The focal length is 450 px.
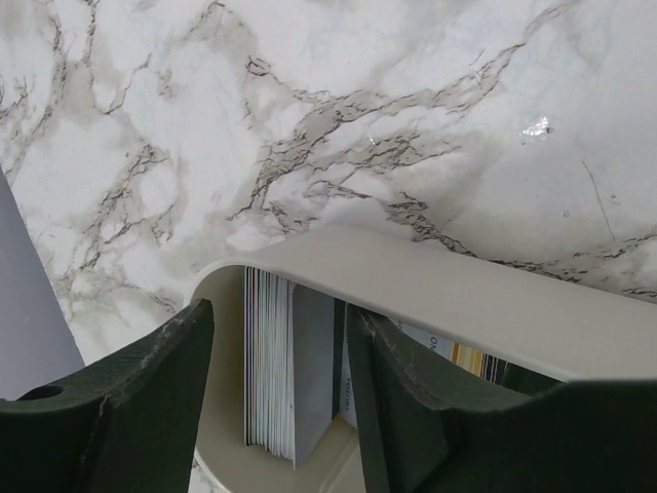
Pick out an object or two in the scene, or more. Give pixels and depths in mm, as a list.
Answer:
- cards [275,359]: 173 mm

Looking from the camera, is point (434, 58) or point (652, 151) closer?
point (652, 151)

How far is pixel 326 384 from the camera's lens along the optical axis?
0.650ft

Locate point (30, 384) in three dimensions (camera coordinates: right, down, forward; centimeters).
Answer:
(-24.9, 11.5, 35.2)

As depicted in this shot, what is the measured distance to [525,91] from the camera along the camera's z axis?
16.6cm

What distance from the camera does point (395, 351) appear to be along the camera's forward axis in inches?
3.81

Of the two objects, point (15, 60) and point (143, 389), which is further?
point (15, 60)

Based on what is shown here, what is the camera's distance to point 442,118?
0.595 ft

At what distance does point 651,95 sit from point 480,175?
0.191ft

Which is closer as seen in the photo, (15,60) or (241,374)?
(241,374)

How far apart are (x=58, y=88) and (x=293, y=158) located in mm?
182

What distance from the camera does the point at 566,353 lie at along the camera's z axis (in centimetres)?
11.8

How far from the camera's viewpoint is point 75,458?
0.054 metres

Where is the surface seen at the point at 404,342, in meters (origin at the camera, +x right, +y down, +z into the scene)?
(0.017, 0.022, 0.103)

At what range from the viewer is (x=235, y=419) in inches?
7.38

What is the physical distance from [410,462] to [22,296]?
0.400m

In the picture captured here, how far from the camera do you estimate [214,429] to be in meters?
0.179

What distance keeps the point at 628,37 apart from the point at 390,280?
0.111m
